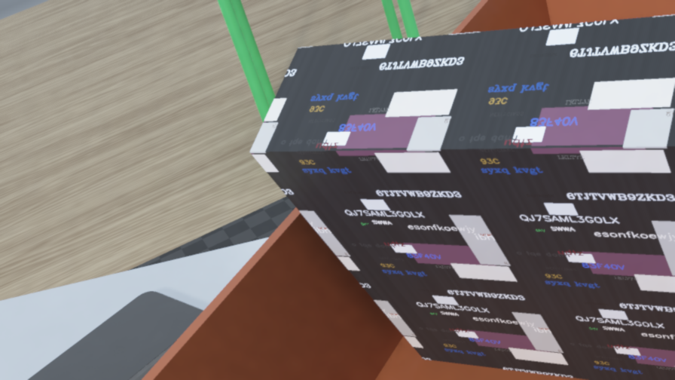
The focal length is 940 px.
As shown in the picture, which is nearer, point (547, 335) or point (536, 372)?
point (547, 335)

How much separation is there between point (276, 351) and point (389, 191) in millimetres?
109

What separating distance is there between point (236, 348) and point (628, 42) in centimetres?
20.9

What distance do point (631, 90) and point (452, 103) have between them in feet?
0.217

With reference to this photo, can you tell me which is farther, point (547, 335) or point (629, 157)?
point (547, 335)

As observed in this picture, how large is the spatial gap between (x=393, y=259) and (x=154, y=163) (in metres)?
2.138

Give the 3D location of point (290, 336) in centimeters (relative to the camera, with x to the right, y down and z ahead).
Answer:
(-2.2, 7.0, 45.1)

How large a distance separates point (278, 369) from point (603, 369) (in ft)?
0.511

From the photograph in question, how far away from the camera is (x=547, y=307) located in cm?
41.9

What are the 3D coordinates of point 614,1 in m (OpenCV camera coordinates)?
(0.205, -0.139, 0.698)

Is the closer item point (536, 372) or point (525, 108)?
point (525, 108)

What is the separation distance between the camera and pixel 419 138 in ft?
1.148

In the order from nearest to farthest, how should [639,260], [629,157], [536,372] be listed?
1. [629,157]
2. [639,260]
3. [536,372]

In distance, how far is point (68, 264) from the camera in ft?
7.034

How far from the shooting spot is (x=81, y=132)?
9.460 feet

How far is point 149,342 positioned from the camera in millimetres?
605

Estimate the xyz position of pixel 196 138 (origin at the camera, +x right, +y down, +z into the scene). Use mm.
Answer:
(-384, -140, 2567)

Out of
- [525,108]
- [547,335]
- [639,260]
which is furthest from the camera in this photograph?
[547,335]

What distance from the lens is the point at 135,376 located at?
1.898 feet

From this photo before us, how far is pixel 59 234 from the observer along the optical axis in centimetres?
229.8

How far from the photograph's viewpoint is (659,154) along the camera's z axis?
30.3cm

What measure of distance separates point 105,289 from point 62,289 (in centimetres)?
4.3

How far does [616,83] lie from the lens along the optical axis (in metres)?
0.323
